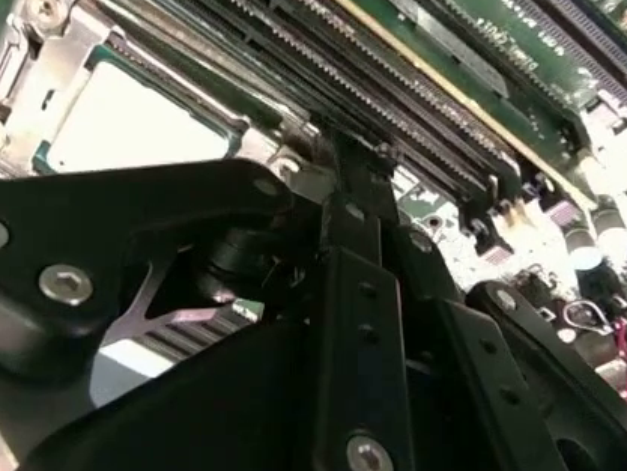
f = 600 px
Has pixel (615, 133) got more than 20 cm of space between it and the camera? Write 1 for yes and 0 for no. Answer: 0
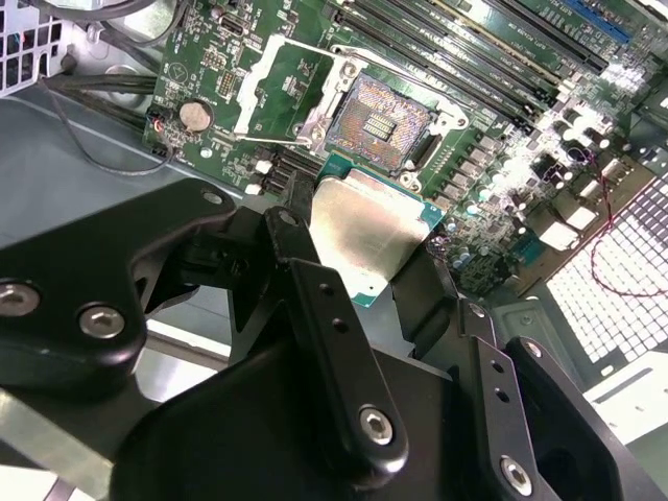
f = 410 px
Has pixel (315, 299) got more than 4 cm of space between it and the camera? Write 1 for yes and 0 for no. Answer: 1
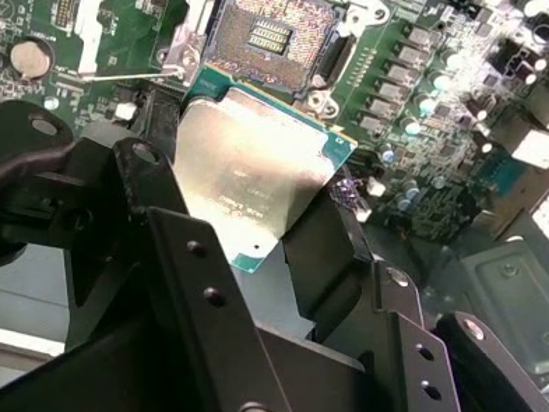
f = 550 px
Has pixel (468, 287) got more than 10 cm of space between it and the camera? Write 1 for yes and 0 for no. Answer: 1
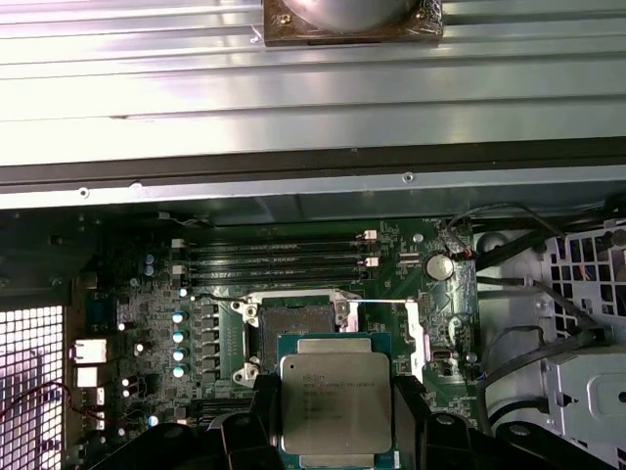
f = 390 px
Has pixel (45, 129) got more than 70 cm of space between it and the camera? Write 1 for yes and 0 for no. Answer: 0
